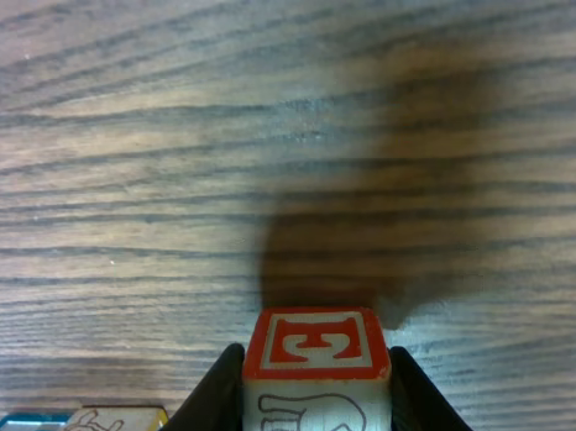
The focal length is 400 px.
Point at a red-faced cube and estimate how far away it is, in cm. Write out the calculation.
Location: (315, 366)
Edge pixels: (244, 376), (389, 376)
Size in the image = 389 − 244 = 145 px
Actual size ≈ 2.8 cm
Distance = focal length × actual size / size in the image = 400 × 2.8 / 145 = 7.7 cm
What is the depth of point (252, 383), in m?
0.08
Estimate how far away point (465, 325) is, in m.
0.10
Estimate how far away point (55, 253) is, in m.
0.11
